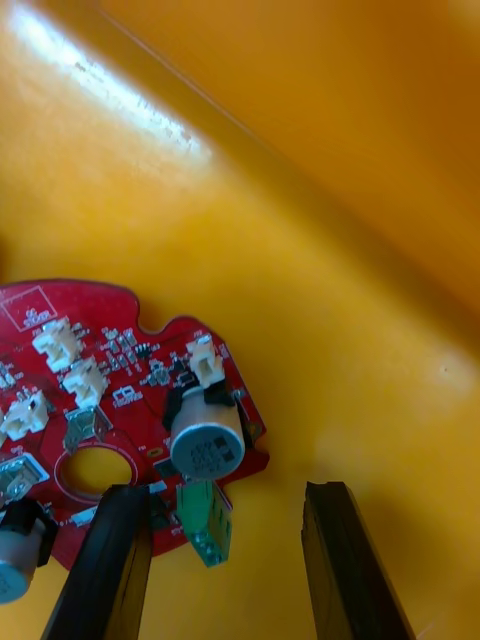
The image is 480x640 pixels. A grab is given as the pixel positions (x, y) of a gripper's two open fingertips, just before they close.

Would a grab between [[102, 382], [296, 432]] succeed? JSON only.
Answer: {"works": true}

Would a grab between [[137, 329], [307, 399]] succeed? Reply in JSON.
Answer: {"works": false, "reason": "slips"}

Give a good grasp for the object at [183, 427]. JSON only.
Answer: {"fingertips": [[127, 374], [284, 419]]}

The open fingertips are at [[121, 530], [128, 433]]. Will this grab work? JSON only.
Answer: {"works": false, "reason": "misses"}

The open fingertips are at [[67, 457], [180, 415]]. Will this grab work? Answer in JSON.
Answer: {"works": false, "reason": "misses"}

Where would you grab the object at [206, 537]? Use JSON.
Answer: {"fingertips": [[153, 527], [260, 490]]}

